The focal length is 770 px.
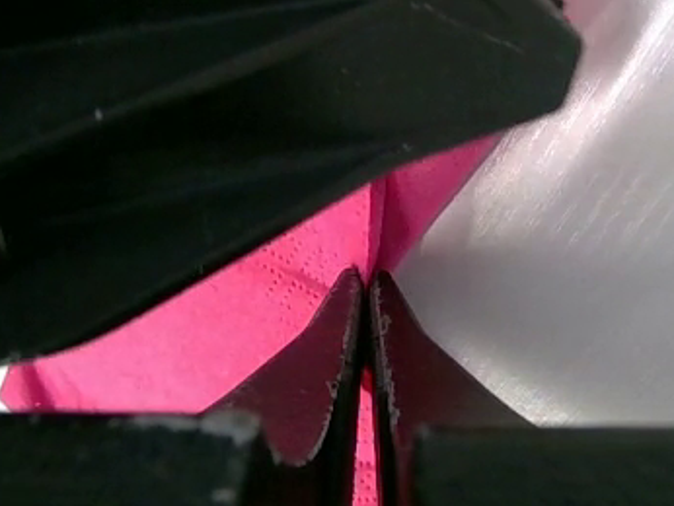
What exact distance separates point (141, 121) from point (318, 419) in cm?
3.5

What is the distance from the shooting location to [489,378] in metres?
0.142

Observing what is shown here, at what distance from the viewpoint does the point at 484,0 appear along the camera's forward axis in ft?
0.265

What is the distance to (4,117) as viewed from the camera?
0.063 meters

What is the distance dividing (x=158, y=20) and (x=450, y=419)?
4.9 cm

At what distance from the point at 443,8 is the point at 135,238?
41mm

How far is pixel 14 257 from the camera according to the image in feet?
0.260

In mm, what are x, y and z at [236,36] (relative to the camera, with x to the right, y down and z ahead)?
(-9, -20, 70)

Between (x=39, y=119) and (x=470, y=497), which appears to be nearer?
(x=470, y=497)

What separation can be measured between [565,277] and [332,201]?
0.053 metres

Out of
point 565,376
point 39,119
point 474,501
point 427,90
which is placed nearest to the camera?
point 474,501

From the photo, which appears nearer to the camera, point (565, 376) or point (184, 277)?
point (184, 277)

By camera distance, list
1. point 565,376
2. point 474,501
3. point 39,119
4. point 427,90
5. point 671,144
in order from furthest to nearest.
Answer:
point 565,376 → point 671,144 → point 427,90 → point 39,119 → point 474,501

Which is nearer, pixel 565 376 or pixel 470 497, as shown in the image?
pixel 470 497

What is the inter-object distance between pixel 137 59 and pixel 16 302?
1.10 inches

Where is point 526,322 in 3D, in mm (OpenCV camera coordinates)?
(34, 12, 134)

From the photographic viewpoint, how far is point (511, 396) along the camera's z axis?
140 mm

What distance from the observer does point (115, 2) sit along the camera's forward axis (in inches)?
2.57

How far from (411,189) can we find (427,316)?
0.026 m

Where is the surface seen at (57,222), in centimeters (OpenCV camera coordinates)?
(-2.9, -0.3, 8.1)

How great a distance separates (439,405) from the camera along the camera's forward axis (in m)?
0.085

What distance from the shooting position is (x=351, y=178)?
0.092m

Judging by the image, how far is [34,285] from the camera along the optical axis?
0.079 meters
